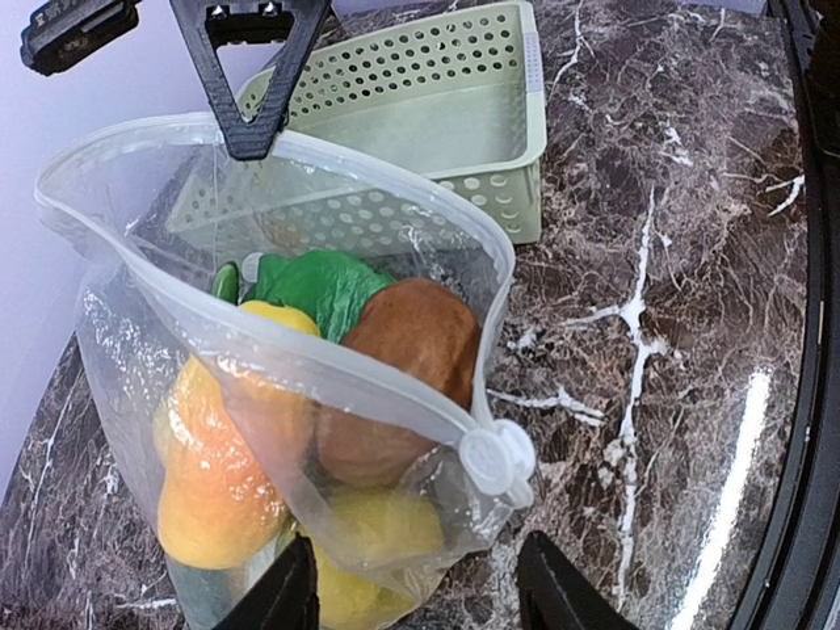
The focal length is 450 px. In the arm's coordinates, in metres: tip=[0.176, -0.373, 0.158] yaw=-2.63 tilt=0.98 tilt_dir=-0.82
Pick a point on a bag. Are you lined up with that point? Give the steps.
Bag: at (133, 215)
Going straight down, the gripper lands at: (511, 550)
Gap right in the picture ≈ -0.115 m
Gap up in the picture ≈ 0.118 m
Picture right, in the arm's axes = (cos(yaw), sin(yaw)) = (cos(-2.63), sin(-2.63)) = (-0.872, -0.490)
Picture up, in the arm's axes = (-sin(yaw), cos(yaw)) = (0.490, -0.872)
Move = gap right · picture right + gap up · picture up = -0.115 · (-0.872, -0.490) + 0.118 · (0.490, -0.872) = (0.158, -0.047) m
Target = tip + move = (0.176, -0.373) + (0.158, -0.047) = (0.334, -0.420) m
Distance to move = √(0.158² + (-0.047)²) = 0.165 m
Lined up (within 0.02 m)? 0.165 ≥ 0.02, so no
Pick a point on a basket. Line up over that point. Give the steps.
Basket: at (439, 95)
Going straight down, the gripper lands at: (511, 550)
Gap right in the picture ≈ -0.019 m
Gap up in the picture ≈ 0.383 m
Picture right, in the arm's axes = (cos(yaw), sin(yaw)) = (cos(-2.63), sin(-2.63)) = (-0.872, -0.490)
Picture up, in the arm's axes = (-sin(yaw), cos(yaw)) = (0.490, -0.872)
Move = gap right · picture right + gap up · picture up = -0.019 · (-0.872, -0.490) + 0.383 · (0.490, -0.872) = (0.204, -0.325) m
Target = tip + move = (0.176, -0.373) + (0.204, -0.325) = (0.380, -0.698) m
Distance to move = √(0.204² + (-0.325)²) = 0.384 m
Lined up to begin with (within 0.02 m)? 0.384 ≥ 0.02, so no
